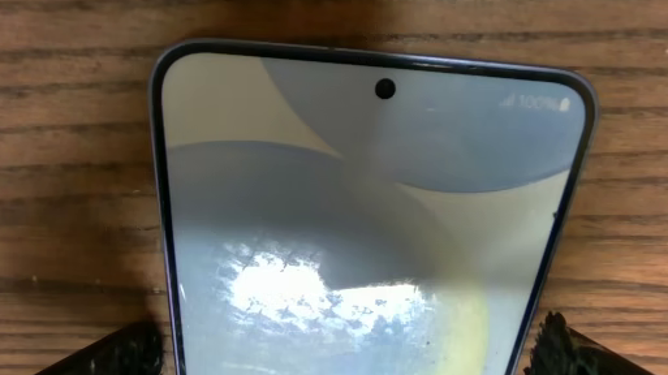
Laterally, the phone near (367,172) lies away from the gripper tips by 0.4 centimeters to the right.
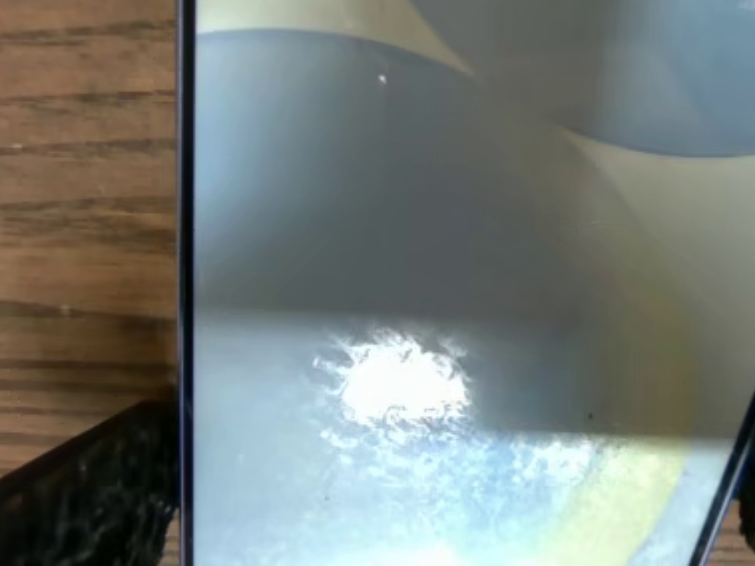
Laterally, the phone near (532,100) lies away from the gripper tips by 0.8 centimeters to the right.
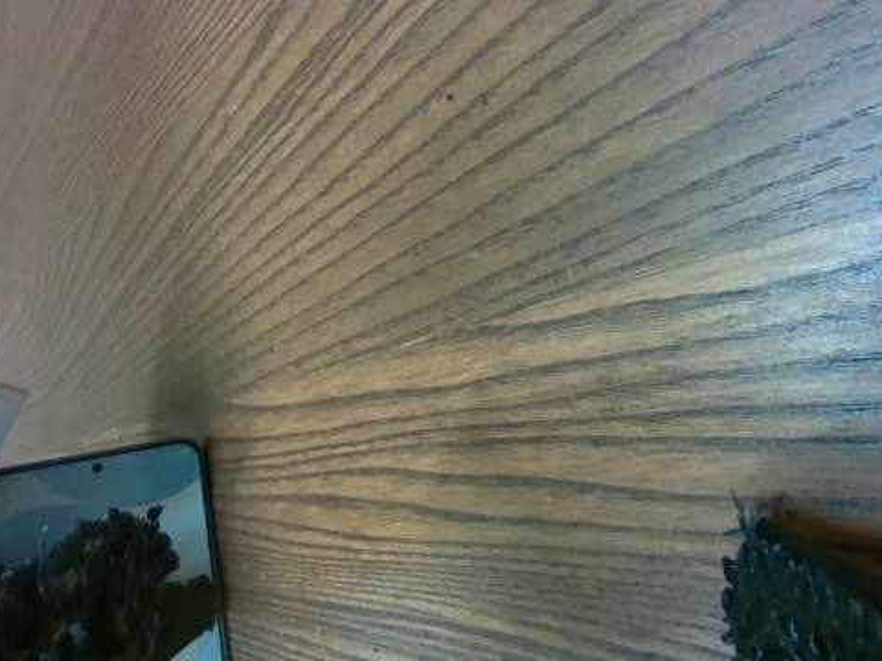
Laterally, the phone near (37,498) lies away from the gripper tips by 15.3 centimeters to the left.
